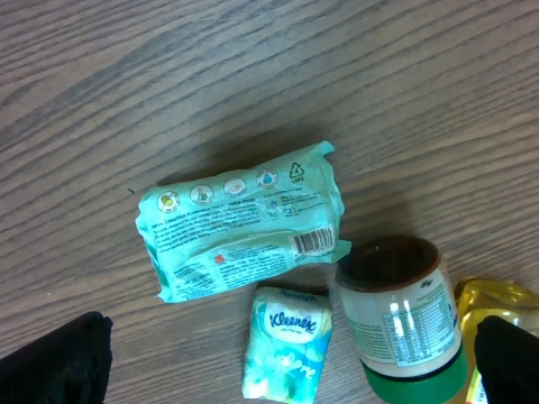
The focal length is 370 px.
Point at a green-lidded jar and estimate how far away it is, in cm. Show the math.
Pixel: (393, 284)
Opposite edges: (354, 337), (454, 307)
Apparent size = sqrt((454 - 354)^2 + (337 - 307)^2) = 104 px
Actual size ≈ 5.9 cm
Distance = focal length * actual size / apparent size = 370 * 5.9 / 104 = 21.0 cm
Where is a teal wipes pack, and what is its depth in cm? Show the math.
Pixel: (291, 321)
Opposite edges: (249, 341), (326, 351)
Apparent size = sqrt((326 - 249)^2 + (351 - 341)^2) = 78 px
Actual size ≈ 5.1 cm
Distance = focal length * actual size / apparent size = 370 * 5.1 / 78 = 24.2 cm
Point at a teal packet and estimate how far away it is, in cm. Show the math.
Pixel: (239, 225)
Opposite edges: (149, 250), (341, 198)
Apparent size = sqrt((341 - 149)^2 + (250 - 198)^2) = 199 px
Actual size ≈ 12.0 cm
Distance = focal length * actual size / apparent size = 370 * 12.0 / 199 = 22.3 cm
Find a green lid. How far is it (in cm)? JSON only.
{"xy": [438, 383], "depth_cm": 20.7}
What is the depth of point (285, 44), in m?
0.216
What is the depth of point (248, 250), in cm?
22.1
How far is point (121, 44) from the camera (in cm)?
20.8
